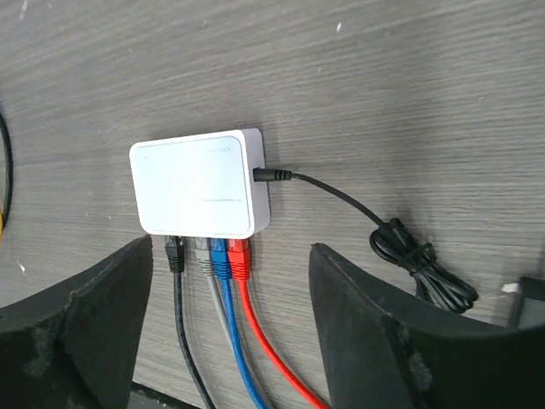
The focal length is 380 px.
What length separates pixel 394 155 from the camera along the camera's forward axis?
21.6cm

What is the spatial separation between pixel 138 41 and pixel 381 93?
0.186 m

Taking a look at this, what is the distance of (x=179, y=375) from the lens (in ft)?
1.117

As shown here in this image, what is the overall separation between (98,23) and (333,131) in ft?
0.707

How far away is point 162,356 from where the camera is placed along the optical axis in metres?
0.346

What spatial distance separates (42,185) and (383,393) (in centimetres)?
40.9

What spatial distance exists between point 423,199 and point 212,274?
151mm

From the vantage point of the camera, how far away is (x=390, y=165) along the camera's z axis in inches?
8.58

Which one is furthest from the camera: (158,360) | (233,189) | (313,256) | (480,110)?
(158,360)

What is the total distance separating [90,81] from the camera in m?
0.315

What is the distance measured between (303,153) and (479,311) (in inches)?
5.07

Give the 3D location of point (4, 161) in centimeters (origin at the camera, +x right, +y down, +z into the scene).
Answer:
(-30.8, -5.0, 40.9)

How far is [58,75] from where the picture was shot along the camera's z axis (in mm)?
332

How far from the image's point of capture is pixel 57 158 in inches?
14.14

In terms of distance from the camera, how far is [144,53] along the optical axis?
0.281 metres

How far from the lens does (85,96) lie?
0.322 meters

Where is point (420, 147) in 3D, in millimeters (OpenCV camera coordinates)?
(77, -30, 209)

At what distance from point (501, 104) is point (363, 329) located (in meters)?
0.155

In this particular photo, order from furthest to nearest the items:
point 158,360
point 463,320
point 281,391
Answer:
point 158,360, point 281,391, point 463,320

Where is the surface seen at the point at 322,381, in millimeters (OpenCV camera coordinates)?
(34, 123, 269)

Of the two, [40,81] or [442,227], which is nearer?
[442,227]

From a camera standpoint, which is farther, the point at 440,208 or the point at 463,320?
the point at 440,208

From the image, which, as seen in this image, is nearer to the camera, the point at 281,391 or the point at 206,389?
the point at 281,391
